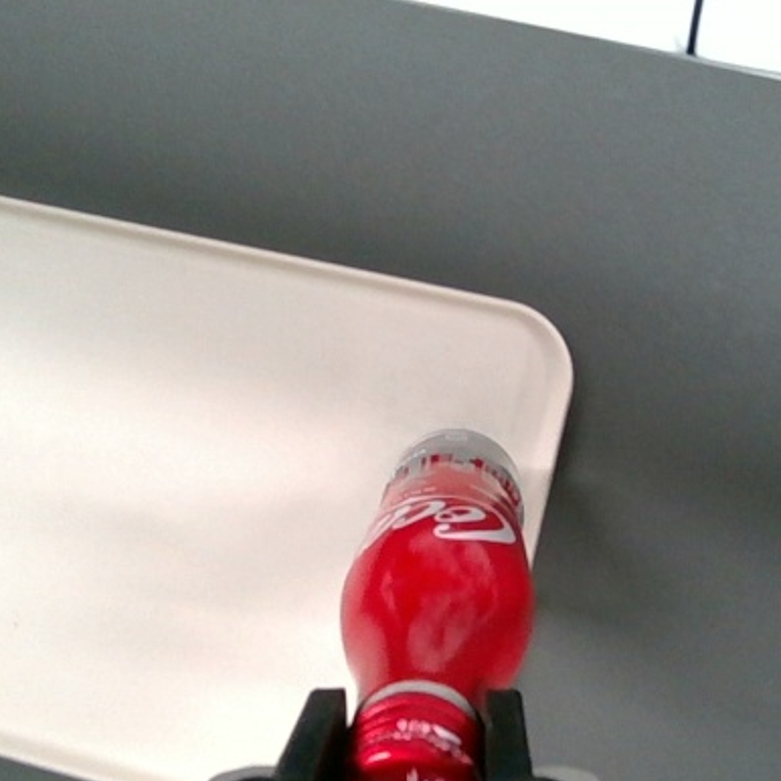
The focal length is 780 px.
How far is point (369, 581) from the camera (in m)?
0.192
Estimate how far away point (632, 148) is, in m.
0.373
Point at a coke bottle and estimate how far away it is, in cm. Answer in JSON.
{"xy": [440, 597], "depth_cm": 18.2}
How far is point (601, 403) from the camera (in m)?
0.374
